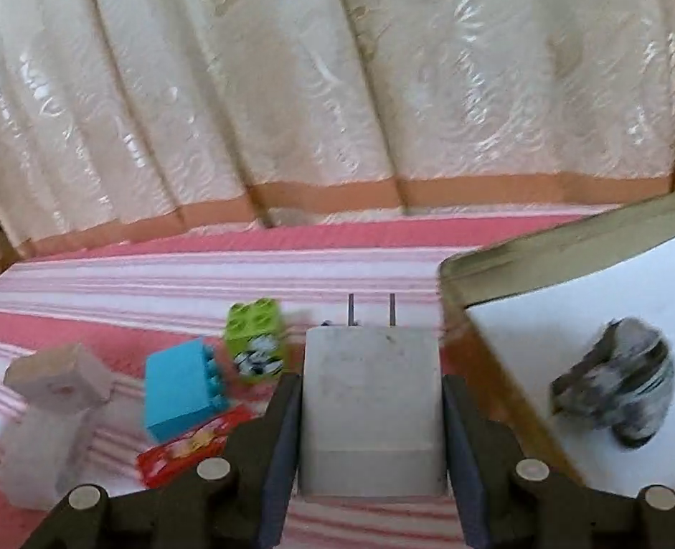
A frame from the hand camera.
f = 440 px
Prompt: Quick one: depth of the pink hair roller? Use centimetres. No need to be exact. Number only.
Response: not found

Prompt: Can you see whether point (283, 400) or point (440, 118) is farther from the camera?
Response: point (440, 118)

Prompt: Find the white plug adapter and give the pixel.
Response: (371, 401)

